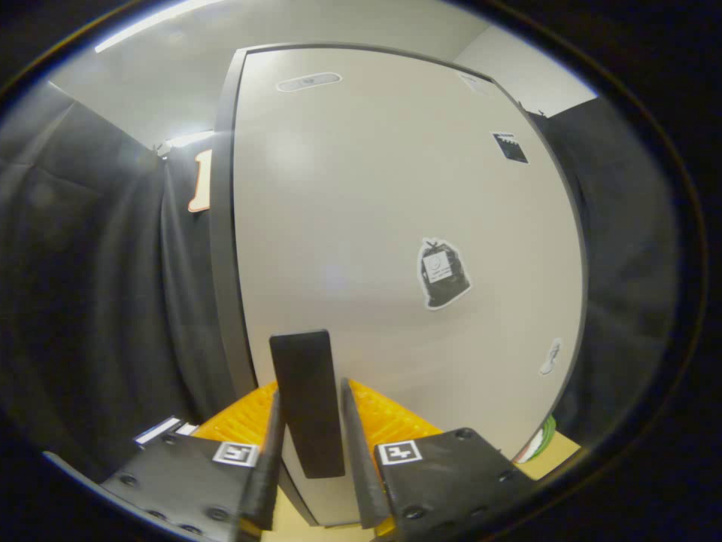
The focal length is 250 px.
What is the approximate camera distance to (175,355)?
2.059 feet

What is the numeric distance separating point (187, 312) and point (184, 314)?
13 millimetres

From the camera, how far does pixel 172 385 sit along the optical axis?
57.1 cm

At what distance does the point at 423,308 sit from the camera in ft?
0.523

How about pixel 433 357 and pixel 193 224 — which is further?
pixel 193 224

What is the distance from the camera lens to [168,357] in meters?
0.613

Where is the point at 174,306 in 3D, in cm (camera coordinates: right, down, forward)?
(-63.1, 13.8, 66.2)

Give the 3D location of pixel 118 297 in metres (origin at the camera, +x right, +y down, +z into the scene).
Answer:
(-0.719, 0.085, 0.466)

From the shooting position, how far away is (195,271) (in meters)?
0.731

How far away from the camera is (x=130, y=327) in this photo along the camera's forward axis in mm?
489

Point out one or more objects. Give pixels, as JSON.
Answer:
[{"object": "black handle", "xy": [307, 399]}]

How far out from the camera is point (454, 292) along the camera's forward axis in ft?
0.546

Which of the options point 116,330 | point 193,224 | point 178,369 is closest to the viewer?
point 116,330

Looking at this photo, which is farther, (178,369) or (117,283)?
(178,369)

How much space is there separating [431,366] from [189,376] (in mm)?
832

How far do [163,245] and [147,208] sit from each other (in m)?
0.187

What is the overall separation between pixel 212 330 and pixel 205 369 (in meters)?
0.162

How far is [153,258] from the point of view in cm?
67.1
